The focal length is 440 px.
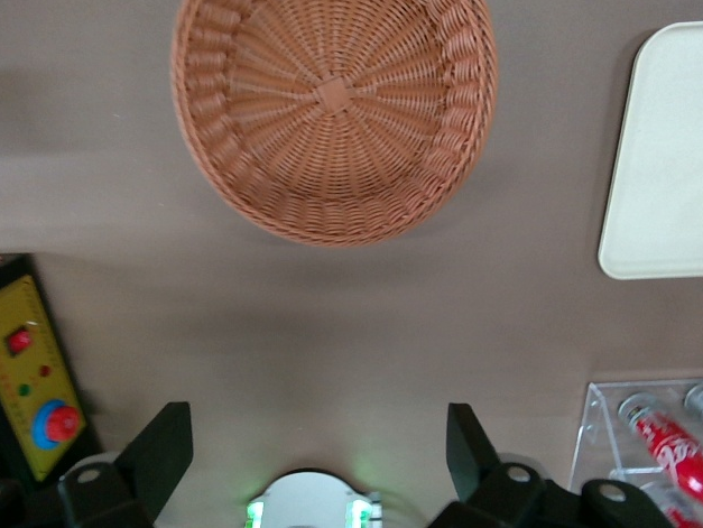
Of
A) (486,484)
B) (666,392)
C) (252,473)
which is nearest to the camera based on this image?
(486,484)

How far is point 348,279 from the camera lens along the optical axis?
0.53 meters

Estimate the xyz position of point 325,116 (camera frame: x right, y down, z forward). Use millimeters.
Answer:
(-26, -149, 440)

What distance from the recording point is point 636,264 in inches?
20.09

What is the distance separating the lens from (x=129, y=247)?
515 mm

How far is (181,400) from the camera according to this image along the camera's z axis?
0.60 metres

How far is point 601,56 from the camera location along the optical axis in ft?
1.41

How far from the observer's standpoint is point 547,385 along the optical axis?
1.903ft

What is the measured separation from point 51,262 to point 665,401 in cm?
81.1

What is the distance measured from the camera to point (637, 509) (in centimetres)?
8.9

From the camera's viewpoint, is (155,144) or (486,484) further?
(155,144)

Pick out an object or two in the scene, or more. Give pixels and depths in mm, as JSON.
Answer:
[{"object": "control box", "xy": [33, 378], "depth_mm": 507}, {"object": "empty basket", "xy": [330, 109], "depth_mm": 437}]

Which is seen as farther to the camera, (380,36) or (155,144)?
(155,144)

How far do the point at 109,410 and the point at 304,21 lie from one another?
563 millimetres

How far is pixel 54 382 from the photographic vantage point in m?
0.54

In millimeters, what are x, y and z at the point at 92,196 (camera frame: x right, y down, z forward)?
(-292, -76, 491)

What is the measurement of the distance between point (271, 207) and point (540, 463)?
0.54 m

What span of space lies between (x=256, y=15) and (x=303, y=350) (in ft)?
1.25
